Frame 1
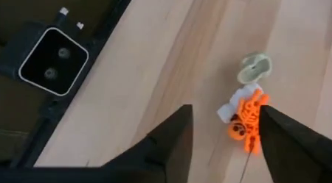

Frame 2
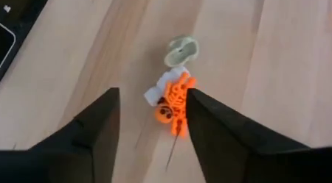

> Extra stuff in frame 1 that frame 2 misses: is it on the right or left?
left
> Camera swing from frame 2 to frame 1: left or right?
left
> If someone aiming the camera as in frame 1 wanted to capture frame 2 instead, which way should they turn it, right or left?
right
